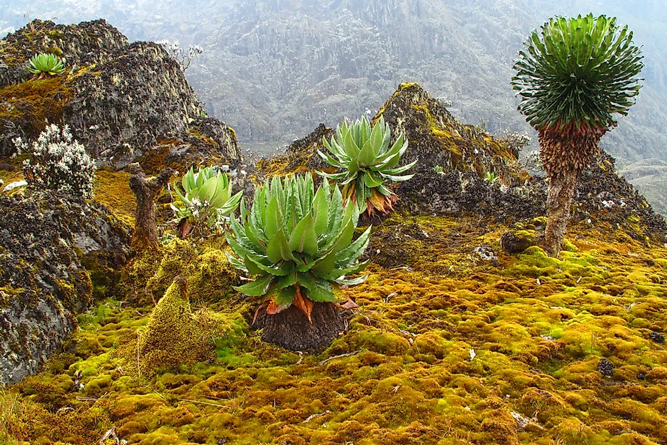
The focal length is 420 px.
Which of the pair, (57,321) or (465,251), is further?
(465,251)

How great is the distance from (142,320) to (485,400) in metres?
3.84

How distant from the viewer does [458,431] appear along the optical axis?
10.1 feet

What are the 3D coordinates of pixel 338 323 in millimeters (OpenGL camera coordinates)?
(53, -1167, -4797)

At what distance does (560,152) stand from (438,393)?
16.4 ft

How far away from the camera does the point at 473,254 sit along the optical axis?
23.6ft

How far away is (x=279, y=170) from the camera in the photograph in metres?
13.8

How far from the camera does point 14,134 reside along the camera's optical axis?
482 inches

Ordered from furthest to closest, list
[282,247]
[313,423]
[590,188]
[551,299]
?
[590,188] → [551,299] → [282,247] → [313,423]

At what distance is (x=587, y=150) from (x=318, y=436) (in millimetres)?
6236

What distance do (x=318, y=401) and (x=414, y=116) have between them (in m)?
10.5

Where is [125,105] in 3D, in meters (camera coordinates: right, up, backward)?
(-6.62, 3.73, -13.19)

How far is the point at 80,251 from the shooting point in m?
5.43

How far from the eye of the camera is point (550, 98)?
6.60 m

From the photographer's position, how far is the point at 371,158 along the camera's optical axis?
7.99m

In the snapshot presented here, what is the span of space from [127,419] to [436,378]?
8.77ft

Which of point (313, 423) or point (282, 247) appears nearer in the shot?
point (313, 423)

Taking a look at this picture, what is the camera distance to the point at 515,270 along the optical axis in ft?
22.0

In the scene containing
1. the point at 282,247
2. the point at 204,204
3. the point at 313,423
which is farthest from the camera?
the point at 204,204

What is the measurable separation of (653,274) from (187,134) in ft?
41.5

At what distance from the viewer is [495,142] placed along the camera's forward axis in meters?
17.8

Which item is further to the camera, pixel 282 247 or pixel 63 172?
pixel 63 172

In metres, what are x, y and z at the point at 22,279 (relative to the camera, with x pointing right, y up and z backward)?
(-3.14, -0.57, -4.19)
